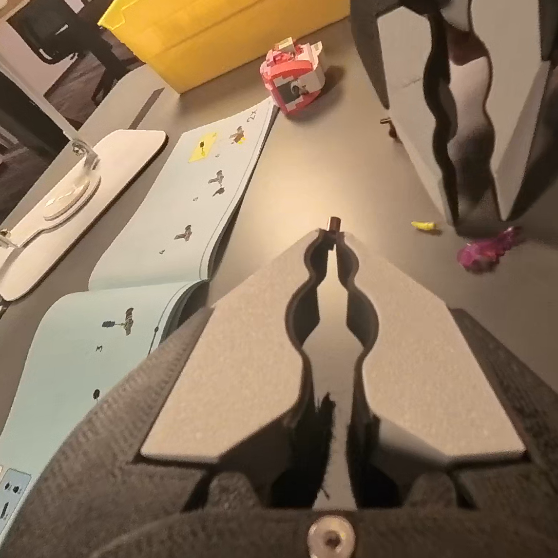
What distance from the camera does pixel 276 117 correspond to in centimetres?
34.8

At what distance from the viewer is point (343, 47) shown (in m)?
0.36

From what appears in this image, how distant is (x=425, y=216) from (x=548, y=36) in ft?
0.30

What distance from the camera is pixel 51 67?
4722 mm

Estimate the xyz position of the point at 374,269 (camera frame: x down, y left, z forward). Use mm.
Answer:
(-3, -28, 108)

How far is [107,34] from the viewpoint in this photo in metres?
4.19

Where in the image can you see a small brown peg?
(333, 225)

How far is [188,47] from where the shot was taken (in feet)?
1.46

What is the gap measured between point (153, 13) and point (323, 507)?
18.37 inches

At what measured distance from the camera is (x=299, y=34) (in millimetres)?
414

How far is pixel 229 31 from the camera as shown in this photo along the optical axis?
0.42 metres

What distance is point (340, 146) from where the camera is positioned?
0.896 ft

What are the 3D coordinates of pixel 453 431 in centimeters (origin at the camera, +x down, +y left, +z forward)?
(2.6, -3.1, 6.4)
